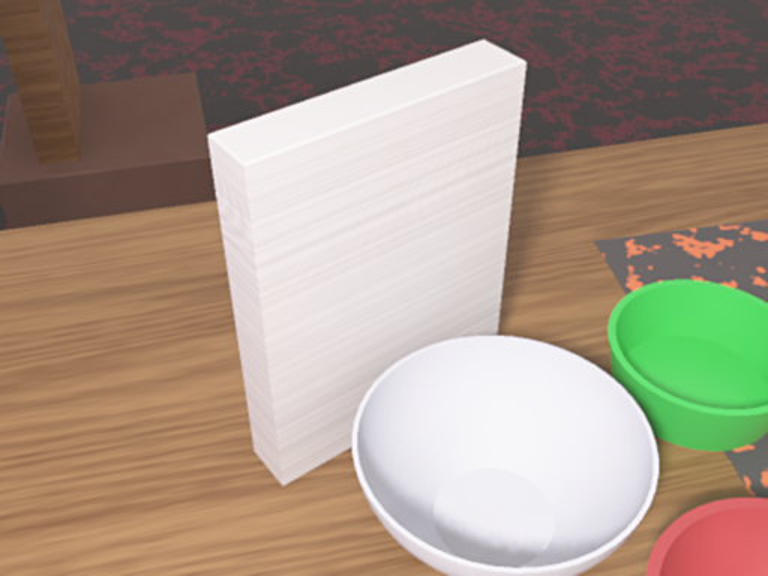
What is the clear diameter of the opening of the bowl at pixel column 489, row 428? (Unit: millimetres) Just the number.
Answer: 101
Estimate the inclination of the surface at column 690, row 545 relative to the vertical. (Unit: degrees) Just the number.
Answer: 26
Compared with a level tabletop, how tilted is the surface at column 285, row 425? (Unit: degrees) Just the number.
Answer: 90
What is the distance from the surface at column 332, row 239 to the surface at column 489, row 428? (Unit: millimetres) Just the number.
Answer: 111
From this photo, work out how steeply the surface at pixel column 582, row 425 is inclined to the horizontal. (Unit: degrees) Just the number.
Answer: 57
